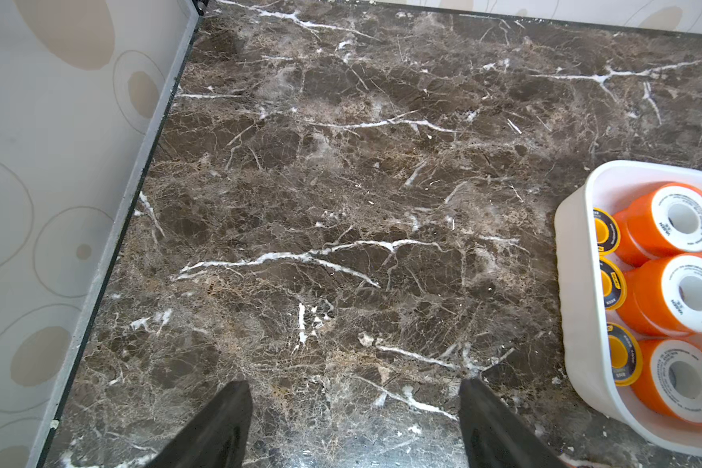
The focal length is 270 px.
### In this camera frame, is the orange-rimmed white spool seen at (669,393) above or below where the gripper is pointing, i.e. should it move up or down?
Down, in the camera frame.

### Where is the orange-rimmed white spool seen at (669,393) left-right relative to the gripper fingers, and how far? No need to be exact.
30 centimeters right or so.

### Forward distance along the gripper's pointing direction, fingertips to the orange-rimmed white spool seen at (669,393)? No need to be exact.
Looks like 10 centimeters.

